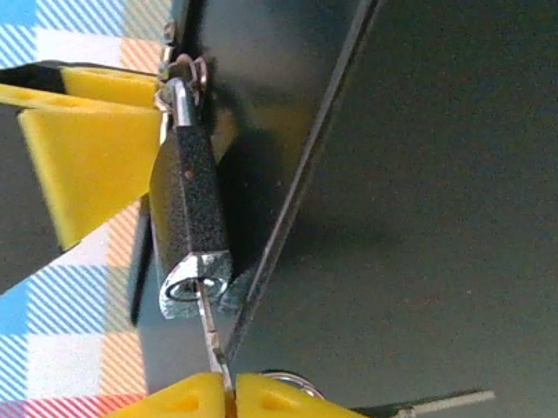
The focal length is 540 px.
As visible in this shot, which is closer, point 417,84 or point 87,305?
point 417,84

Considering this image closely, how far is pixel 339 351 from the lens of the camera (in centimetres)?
13.8

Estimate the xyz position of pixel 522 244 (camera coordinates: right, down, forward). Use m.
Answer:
(0.058, 0.009, 0.137)

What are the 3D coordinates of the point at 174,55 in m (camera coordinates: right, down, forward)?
(-0.028, -0.041, 0.144)

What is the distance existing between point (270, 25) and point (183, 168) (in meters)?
0.035

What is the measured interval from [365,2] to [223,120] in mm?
54

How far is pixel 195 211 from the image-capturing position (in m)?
0.113

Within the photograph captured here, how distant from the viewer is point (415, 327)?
0.474 ft

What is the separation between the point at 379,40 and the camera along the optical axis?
81 mm

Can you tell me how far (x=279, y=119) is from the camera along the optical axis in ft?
0.336

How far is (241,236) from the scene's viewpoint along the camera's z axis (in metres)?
0.117

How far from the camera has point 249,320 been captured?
11.6cm

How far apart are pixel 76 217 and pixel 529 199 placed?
103 mm

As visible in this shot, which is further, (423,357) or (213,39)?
(423,357)

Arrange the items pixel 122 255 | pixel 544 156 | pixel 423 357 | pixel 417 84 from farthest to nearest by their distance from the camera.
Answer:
pixel 122 255 → pixel 423 357 → pixel 544 156 → pixel 417 84

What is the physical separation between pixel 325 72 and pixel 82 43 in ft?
1.750

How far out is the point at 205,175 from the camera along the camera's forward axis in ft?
0.386

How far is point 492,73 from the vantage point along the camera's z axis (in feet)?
0.308

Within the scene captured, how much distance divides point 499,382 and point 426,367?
0.140ft

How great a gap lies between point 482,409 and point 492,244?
3.70 inches

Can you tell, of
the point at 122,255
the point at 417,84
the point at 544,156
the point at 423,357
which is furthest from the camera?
the point at 122,255

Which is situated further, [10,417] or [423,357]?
[10,417]

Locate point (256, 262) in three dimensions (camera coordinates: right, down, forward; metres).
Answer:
(-0.005, 0.011, 0.112)
